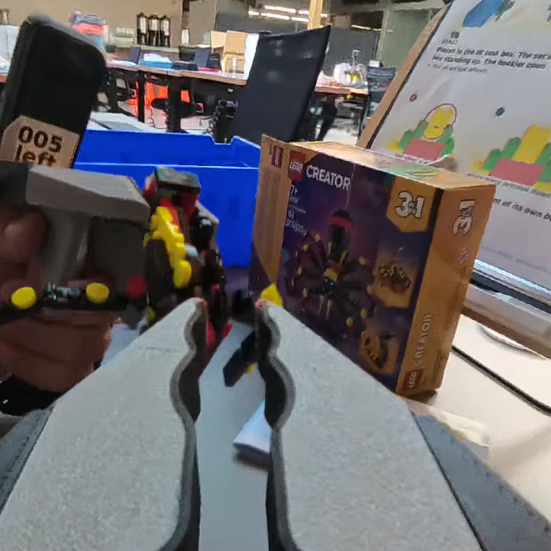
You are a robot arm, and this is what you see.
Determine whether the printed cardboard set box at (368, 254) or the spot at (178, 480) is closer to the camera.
The spot at (178, 480).
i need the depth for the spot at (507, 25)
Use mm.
468 millimetres.
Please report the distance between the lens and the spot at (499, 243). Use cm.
39.8 centimetres.
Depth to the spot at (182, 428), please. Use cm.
8.8 centimetres.
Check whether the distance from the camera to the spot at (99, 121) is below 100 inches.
Yes.
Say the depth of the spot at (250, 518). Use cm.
25.1 centimetres.
